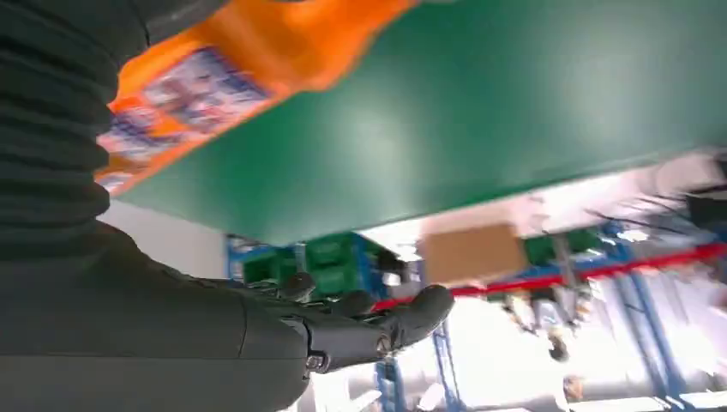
In camera coordinates, the surface at column 478, row 254 has a depth of 2.9 ft.
From the viewpoint of this photo, the surface at column 592, row 251 is 6.7 ft away.
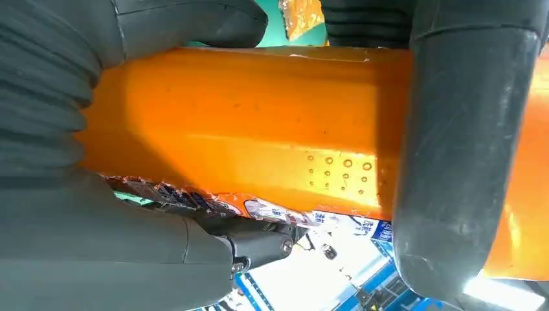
In camera coordinates, the surface at column 313, row 28 has a depth of 1.6 ft.
From the viewpoint of this photo, the surface at column 298, row 39 is 1.5 ft away.
